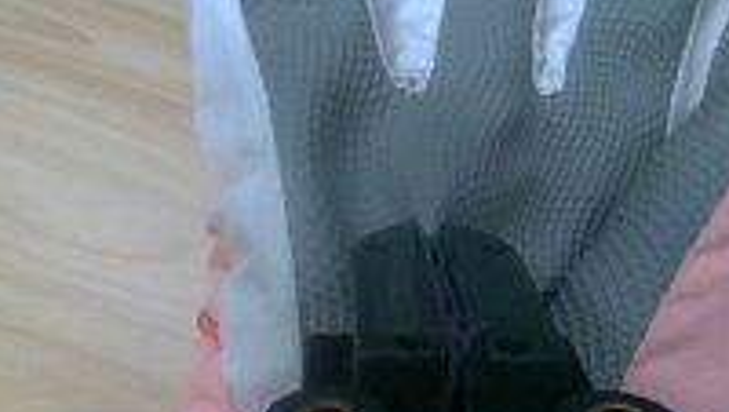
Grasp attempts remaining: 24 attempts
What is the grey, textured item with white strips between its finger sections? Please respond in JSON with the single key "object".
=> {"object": "glove"}
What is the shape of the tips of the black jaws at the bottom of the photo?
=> The tips of the black jaws are blocky, with angled outer corners.
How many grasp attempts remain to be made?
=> There are 24 grasp attempts remaining.
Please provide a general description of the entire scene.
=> A grey glove with a textured surface and white edging lies on a pale wood-grain surface, with pink material visible at its sides. The black jaws of a gripper extend from the bottom edge of the view over the glove.
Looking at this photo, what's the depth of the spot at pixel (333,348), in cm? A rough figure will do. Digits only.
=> 9
